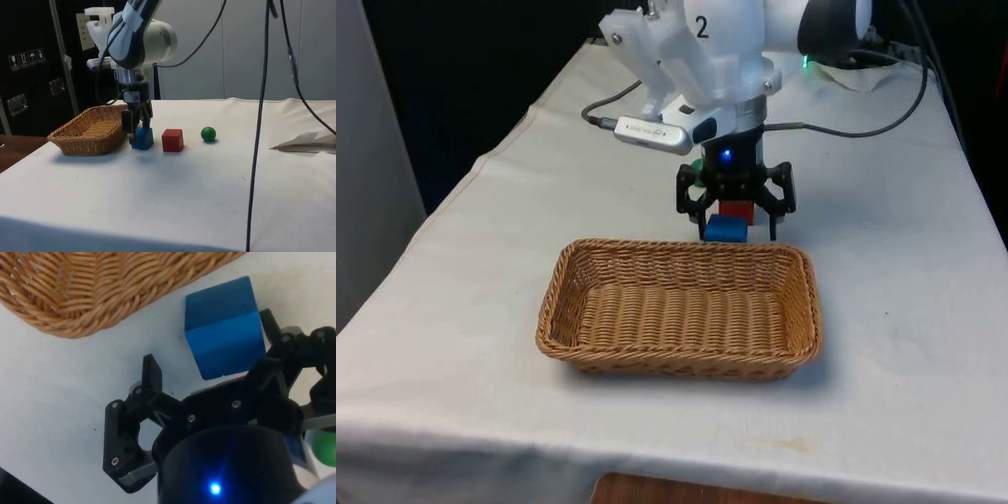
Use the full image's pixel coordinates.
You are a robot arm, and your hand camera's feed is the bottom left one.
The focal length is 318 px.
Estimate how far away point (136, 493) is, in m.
0.481
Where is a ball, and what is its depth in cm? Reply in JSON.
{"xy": [323, 445], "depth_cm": 32.9}
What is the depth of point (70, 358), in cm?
30.5
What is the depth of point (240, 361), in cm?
22.9
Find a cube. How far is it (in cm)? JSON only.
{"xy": [225, 327], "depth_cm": 21.1}
